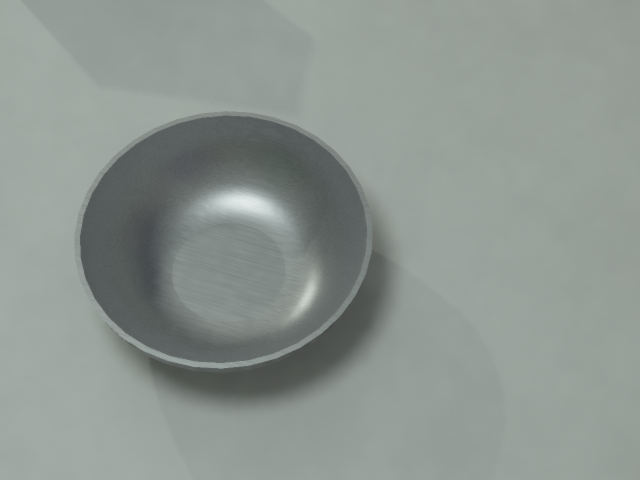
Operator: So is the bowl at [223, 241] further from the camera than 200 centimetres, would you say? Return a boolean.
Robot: False
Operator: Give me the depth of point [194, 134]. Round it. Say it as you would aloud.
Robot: Seventy-seven centimetres.
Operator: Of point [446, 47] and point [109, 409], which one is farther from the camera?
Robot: Point [446, 47].
